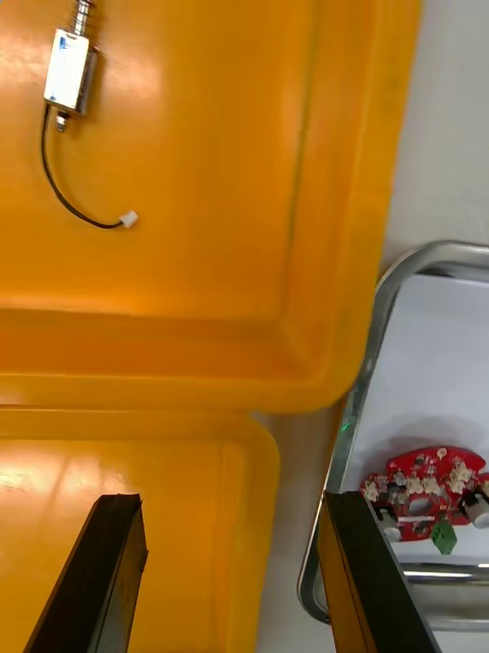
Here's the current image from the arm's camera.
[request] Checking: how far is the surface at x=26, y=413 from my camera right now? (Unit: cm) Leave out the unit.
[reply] 16.1
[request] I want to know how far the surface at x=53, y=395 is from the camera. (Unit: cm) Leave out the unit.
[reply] 16.0
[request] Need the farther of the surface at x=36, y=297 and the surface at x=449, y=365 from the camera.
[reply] surface at x=449, y=365
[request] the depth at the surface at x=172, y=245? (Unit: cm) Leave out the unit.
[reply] 21.0
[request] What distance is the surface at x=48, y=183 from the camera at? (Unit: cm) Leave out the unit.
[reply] 19.6
